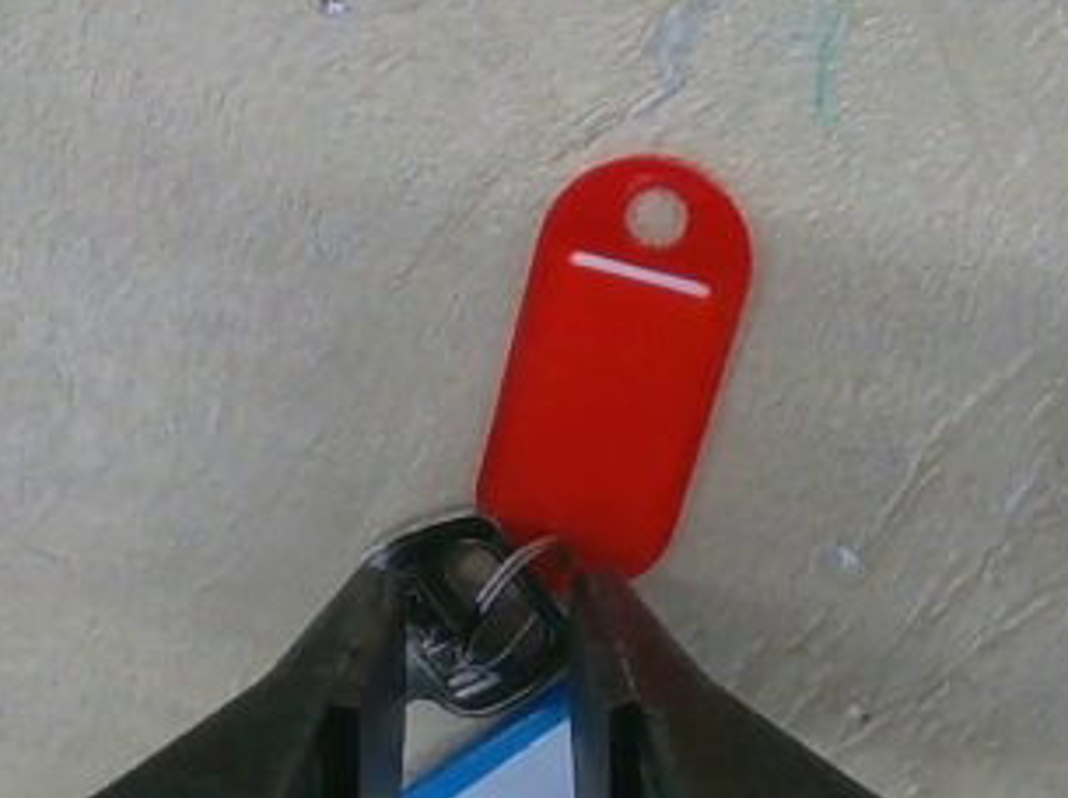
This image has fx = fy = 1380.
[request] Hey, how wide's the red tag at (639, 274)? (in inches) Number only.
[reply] 0.9
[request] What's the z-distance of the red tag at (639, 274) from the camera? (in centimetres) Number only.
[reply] 14.1
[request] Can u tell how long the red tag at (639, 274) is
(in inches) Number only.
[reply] 1.6
